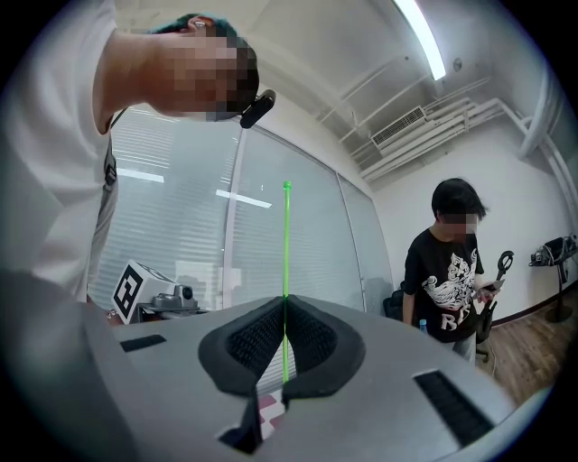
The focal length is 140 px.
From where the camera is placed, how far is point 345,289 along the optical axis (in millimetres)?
920

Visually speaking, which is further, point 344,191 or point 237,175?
point 344,191

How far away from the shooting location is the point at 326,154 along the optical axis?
1567 mm

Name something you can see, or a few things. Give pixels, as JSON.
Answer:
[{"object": "black T-shirt", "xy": [447, 281]}, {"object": "thin green star stick", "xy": [286, 263]}]

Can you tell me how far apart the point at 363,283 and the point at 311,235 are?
2.380 feet

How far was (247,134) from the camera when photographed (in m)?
0.872

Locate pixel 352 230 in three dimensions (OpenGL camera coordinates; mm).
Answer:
(634, -26, -1278)

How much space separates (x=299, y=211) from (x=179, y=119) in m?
1.007

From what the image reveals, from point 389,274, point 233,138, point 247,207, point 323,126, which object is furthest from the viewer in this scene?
point 323,126

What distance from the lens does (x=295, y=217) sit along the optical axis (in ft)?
2.834

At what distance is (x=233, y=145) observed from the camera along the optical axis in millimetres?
765

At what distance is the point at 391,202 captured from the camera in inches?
83.09

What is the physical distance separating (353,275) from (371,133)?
254.0 cm

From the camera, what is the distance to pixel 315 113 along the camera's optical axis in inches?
71.92

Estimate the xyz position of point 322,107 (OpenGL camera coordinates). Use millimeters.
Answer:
(547, 1916, -1732)

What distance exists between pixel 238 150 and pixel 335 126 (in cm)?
214.5

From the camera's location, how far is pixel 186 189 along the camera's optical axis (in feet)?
1.735

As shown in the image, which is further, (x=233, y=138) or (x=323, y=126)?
(x=323, y=126)
